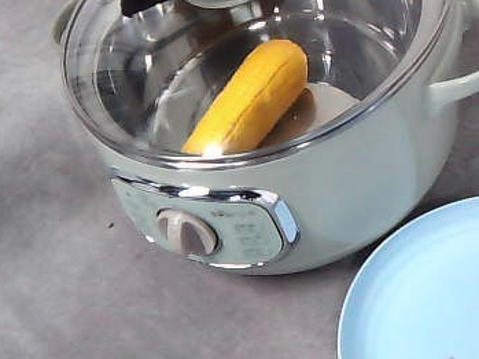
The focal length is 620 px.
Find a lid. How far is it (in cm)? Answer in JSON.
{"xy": [363, 6], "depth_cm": 43.5}
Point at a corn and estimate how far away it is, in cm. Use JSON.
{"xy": [271, 77], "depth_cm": 41.0}
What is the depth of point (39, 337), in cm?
45.7
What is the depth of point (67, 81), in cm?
39.6
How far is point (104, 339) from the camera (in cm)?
44.3
